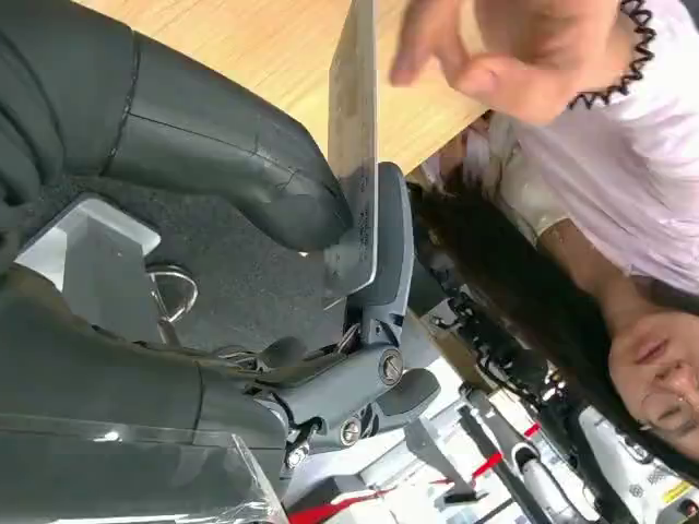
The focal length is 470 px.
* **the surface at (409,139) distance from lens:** 59.0 centimetres
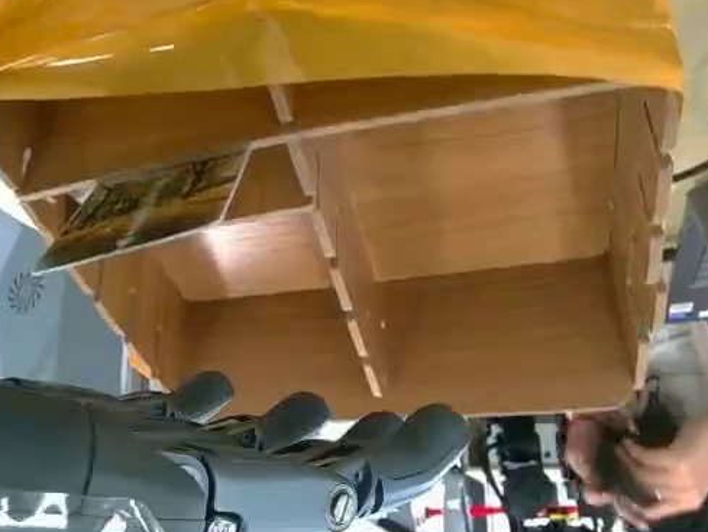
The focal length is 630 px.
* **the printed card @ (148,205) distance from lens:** 16.9 centimetres
